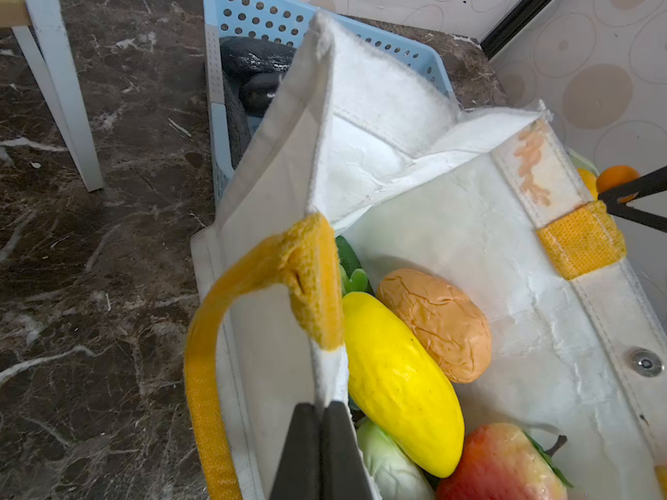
<question>Gripper pointing at the yellow strap handle at x=296, y=258 with under 5 cm of offset from its axis? True or false?</question>
<answer>True</answer>
<question>Align with the cabbage: left or right?</question>
<answer>Right</answer>
<question>Left or right of the claw is the blue basket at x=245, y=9?</question>
<answer>Left</answer>
<question>how much left or right till im lined up with the yellow squash</question>
<answer>Right by 5.1 cm</answer>
